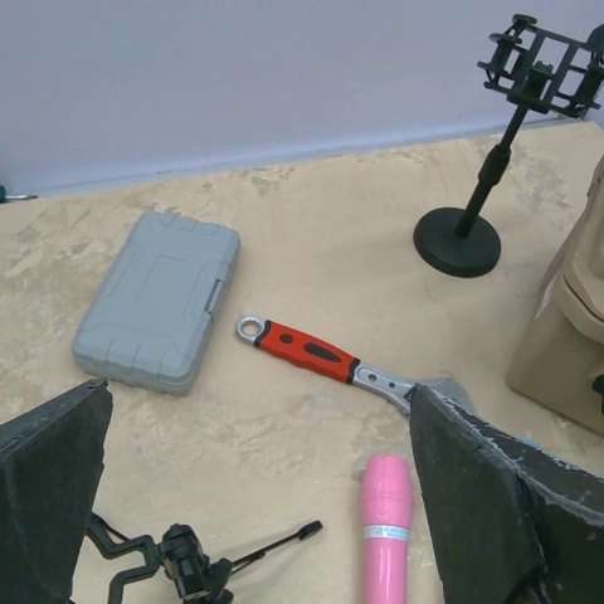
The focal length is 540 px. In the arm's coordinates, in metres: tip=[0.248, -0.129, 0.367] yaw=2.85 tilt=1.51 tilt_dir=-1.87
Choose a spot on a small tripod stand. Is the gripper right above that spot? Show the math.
Small tripod stand: at (198, 578)
Going straight down, the gripper lands: below the image
Gap right in the image ≈ -0.033 m
Gap up in the image ≈ 0.010 m
Image right, in the arm's axes = (cos(yaw), sin(yaw)) = (cos(2.85), sin(2.85)) = (-0.958, 0.287)
Image up, in the arm's axes = (-sin(yaw), cos(yaw)) = (-0.287, -0.958)
Move = gap right × image right + gap up × image up = -0.033 × (-0.958, 0.287) + 0.010 × (-0.287, -0.958) = (0.029, -0.019) m
New position = tip + move = (0.248, -0.129) + (0.029, -0.019) = (0.277, -0.148) m
Distance to move = √(0.029² + (-0.019)²) = 0.035 m
Lined up (within 0.02 m)? 0.035 ≥ 0.02, so no
